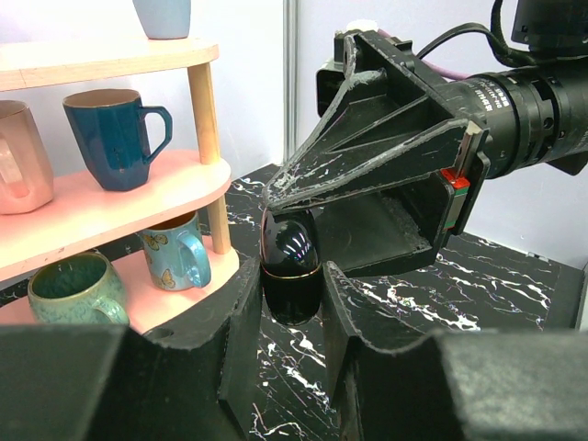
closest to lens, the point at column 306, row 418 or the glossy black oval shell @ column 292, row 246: glossy black oval shell @ column 292, row 246
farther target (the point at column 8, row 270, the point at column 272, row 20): point at column 272, row 20
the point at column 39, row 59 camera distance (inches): 12.6
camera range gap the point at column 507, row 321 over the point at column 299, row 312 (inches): 15.8
